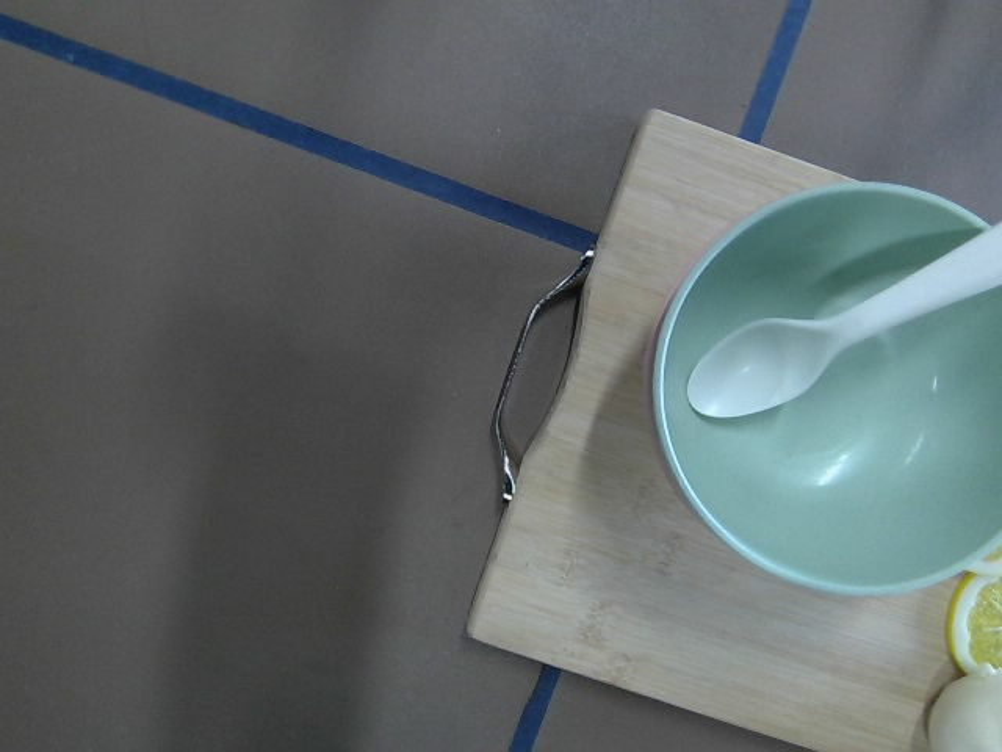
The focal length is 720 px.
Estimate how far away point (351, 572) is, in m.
0.32
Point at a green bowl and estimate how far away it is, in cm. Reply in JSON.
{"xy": [861, 486], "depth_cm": 28.0}
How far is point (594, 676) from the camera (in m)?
0.32
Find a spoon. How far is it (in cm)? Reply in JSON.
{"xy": [771, 359], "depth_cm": 27.4}
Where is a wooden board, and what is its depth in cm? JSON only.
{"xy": [606, 583], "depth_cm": 31.2}
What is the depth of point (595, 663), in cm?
31.4
